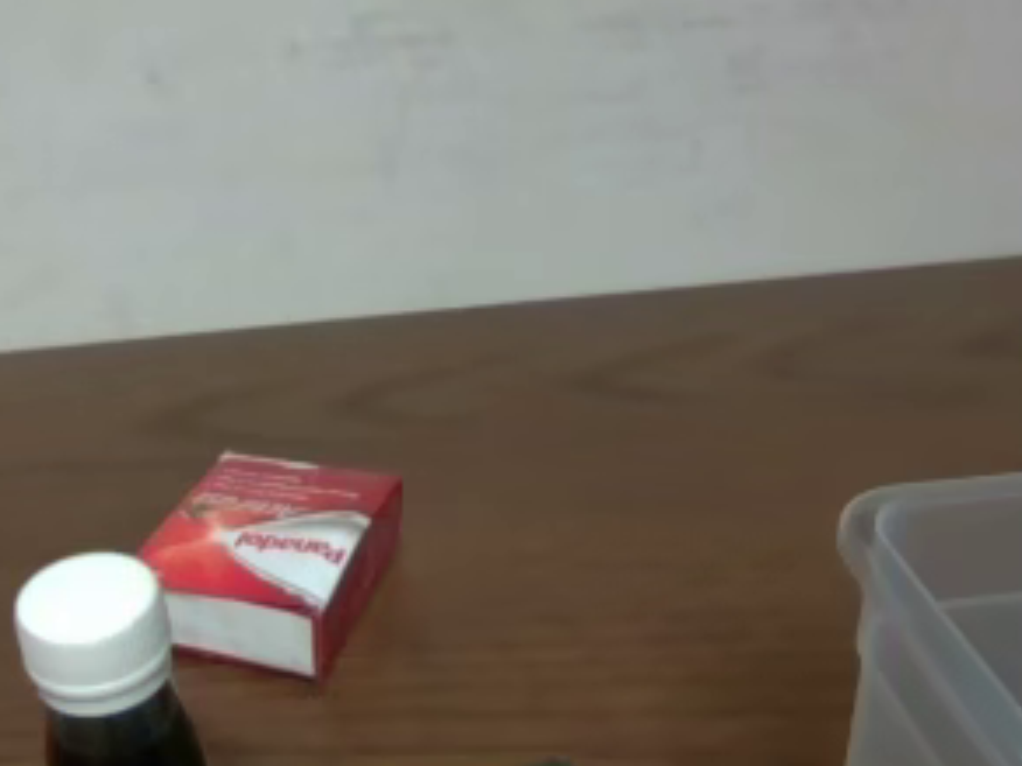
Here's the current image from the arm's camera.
Do you know how wide the red cardboard ActiFast carton at <271, 547> is? Use centimetres. Answer: 7.6 centimetres.
Quick one: depth of the red cardboard ActiFast carton at <271, 547>? Use centimetres. Answer: 37.5 centimetres.
